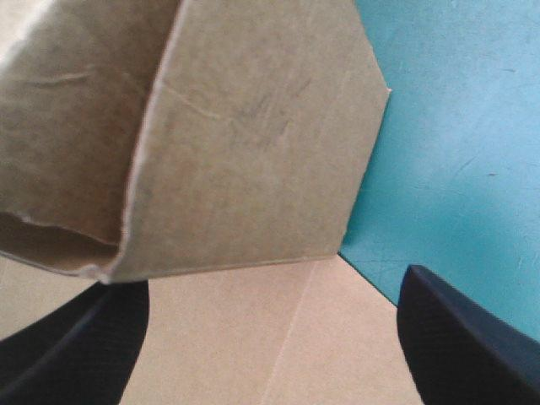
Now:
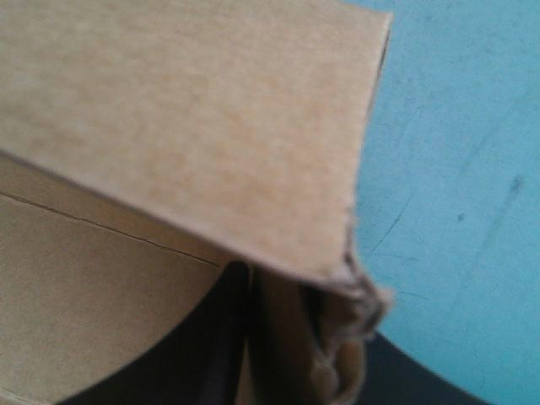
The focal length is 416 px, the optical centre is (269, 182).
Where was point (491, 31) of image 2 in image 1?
out of view
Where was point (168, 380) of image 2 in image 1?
on the gripper
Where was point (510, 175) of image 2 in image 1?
out of view
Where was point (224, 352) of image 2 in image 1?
on the gripper
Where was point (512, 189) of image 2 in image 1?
out of view
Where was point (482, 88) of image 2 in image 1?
out of view
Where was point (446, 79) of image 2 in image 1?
out of view
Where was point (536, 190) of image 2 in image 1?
out of view
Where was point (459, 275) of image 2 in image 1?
out of view
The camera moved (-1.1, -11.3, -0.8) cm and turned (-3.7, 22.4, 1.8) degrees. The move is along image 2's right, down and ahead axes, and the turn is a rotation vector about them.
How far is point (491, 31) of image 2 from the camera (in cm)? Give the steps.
Match in image 1: out of view, so can't triangulate
Depth ≈ 24.5 cm
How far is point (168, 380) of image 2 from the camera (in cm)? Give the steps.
Match in image 1: it moves with the camera, so can't triangulate
Depth ≈ 6.5 cm
